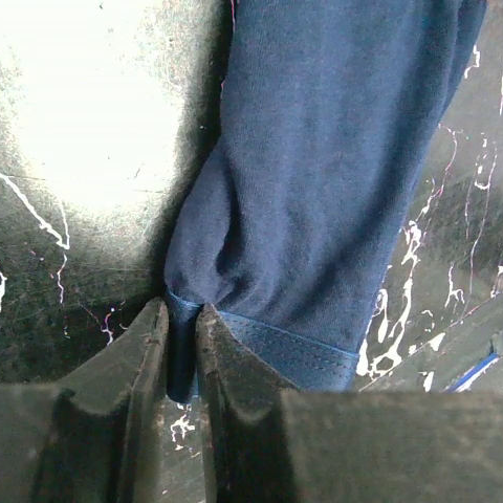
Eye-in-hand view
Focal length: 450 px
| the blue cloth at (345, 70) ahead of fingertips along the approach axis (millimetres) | 64 |
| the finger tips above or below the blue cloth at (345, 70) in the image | below |
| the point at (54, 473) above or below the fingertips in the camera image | below |
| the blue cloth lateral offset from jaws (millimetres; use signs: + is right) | 56 |
